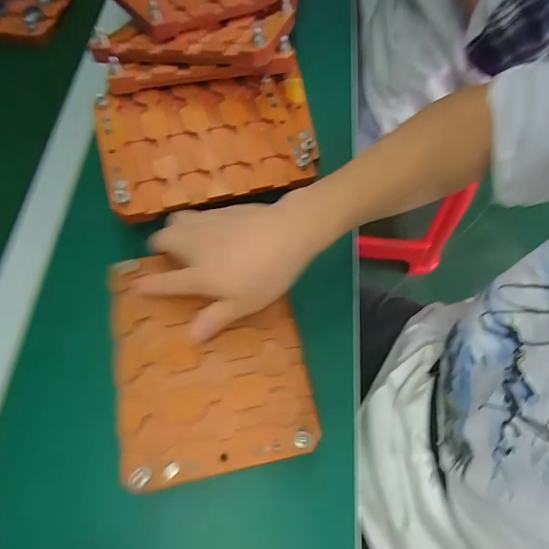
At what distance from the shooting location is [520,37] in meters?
0.464

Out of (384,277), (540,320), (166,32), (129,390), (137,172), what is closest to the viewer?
(540,320)

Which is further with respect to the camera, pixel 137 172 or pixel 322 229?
pixel 137 172

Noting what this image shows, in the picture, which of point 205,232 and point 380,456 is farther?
point 380,456

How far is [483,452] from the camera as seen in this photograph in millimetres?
299

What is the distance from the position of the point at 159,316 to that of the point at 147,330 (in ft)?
0.052

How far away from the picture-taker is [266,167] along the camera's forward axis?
15.21 inches

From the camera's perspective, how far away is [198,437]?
1.009ft

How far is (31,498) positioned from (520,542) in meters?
0.349

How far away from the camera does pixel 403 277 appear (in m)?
1.141

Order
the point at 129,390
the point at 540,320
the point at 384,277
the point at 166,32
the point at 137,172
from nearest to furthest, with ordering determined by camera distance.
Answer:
the point at 540,320
the point at 129,390
the point at 137,172
the point at 166,32
the point at 384,277

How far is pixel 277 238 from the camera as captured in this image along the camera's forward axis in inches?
11.67

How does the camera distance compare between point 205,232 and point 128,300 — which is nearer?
point 205,232

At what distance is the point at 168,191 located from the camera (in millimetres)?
362

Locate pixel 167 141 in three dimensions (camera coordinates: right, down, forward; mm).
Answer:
(-106, -132, 392)

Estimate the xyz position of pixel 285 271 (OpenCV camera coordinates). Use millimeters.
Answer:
(9, -2, 307)

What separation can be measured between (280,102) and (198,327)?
26.8 centimetres

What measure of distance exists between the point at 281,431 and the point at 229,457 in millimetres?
44

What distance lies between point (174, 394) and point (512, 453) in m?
0.250

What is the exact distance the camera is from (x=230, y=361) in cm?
33.0

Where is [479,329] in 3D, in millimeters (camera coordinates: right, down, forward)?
(172, 46, 333)

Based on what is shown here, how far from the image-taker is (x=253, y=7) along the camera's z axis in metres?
0.439

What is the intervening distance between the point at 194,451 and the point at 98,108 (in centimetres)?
32.8
